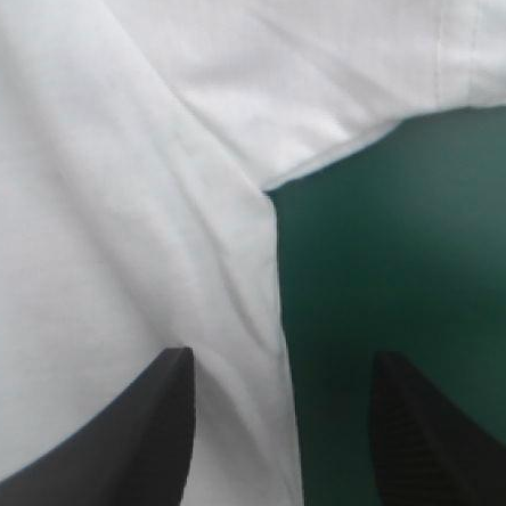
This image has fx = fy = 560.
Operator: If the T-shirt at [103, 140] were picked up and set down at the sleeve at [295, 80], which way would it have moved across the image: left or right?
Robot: right
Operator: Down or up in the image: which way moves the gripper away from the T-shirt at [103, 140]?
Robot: down
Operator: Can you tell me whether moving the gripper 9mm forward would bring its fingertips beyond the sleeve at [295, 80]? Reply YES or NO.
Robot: NO
